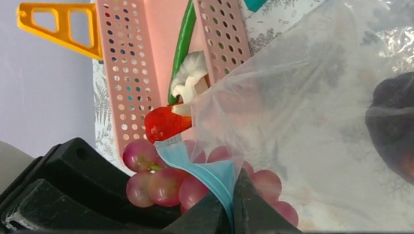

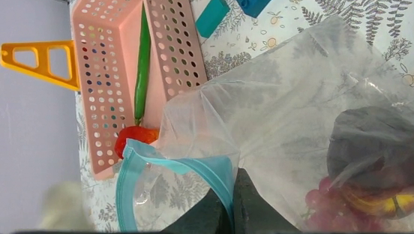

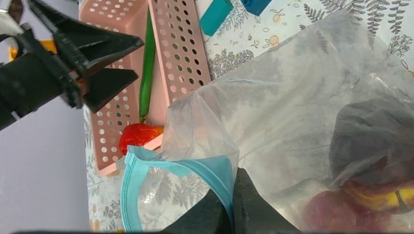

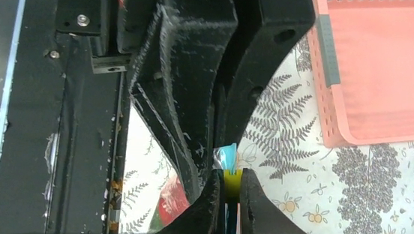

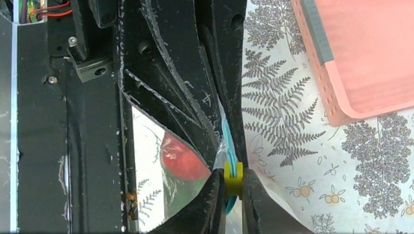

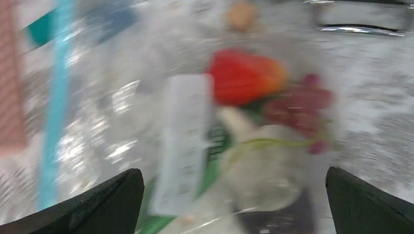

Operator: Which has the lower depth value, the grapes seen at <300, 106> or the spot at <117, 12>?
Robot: The grapes seen at <300, 106>.
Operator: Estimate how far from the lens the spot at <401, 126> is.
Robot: 12.4 inches.
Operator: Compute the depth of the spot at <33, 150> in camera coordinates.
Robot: 16.3 inches.
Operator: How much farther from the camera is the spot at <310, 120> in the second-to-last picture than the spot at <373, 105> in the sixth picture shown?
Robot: 2.6 inches.
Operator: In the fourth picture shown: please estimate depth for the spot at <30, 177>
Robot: 14.8 inches.
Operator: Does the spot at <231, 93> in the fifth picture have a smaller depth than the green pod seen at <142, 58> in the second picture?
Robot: Yes.
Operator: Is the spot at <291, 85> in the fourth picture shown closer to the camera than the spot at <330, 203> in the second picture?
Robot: No.
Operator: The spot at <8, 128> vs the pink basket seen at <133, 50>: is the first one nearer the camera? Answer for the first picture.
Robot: No.
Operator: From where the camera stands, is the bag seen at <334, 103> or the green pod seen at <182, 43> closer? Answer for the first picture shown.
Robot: The bag.
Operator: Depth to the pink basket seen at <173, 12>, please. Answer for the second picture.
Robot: 17.2 inches.
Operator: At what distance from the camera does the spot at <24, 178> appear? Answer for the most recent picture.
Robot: 16.2 inches.
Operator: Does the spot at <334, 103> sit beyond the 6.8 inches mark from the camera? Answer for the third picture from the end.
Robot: Yes.
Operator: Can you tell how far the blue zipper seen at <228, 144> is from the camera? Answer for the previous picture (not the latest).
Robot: 5.8 inches.
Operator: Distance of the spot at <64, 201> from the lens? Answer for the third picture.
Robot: 31.2 inches.
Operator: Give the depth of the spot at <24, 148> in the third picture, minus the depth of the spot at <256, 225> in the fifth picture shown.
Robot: 26.9 inches.
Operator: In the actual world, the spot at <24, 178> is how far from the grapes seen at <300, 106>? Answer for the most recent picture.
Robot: 13.5 inches.
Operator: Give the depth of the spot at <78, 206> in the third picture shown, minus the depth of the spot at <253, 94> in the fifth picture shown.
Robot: 15.9 inches.
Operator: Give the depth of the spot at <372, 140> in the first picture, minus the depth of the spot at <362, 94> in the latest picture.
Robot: -2.2 inches.
